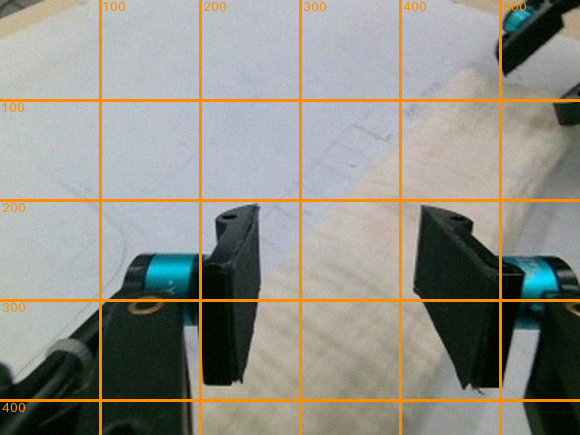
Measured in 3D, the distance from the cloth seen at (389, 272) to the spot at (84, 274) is 14cm.
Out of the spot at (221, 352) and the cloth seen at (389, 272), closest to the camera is the spot at (221, 352).
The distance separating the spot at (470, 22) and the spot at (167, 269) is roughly 35cm.
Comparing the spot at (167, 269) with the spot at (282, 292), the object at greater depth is the spot at (282, 292).
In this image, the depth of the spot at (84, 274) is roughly 18cm.
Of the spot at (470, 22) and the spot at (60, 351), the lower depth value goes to the spot at (60, 351).
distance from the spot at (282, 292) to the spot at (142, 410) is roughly 13cm
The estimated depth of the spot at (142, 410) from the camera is 5cm.
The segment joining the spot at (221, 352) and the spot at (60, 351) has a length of 3cm.
